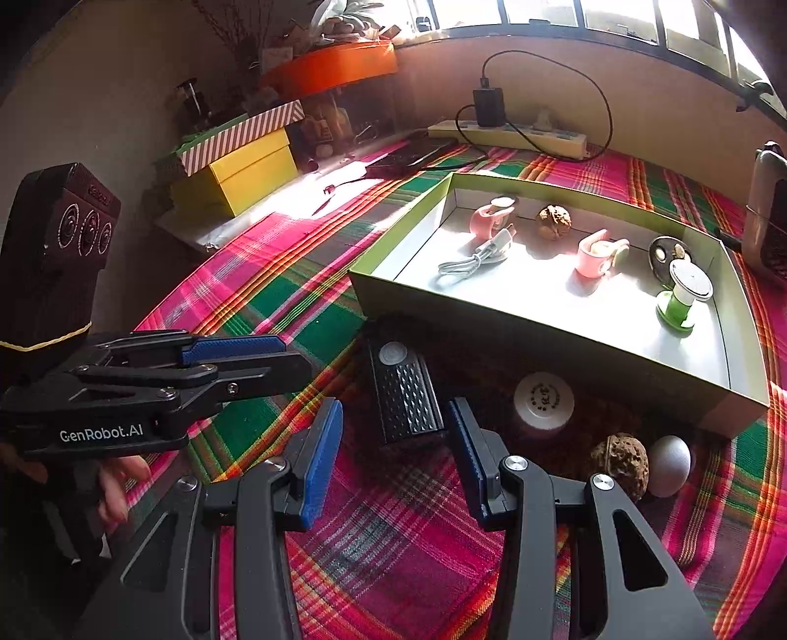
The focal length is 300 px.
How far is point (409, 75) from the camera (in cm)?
46.1
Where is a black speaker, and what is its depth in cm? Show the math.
Location: (406, 394)
Endpoints: (375, 390), (430, 379)
Size in pixels = √((430 - 375)² + (390 - 379)²) = 56 px
Real size ≈ 2.3 cm
Distance from the camera = focal length · real size / size in pixels = 300 · 2.3 / 56 = 12.3 cm
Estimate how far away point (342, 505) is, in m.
0.116
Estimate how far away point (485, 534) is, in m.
0.095
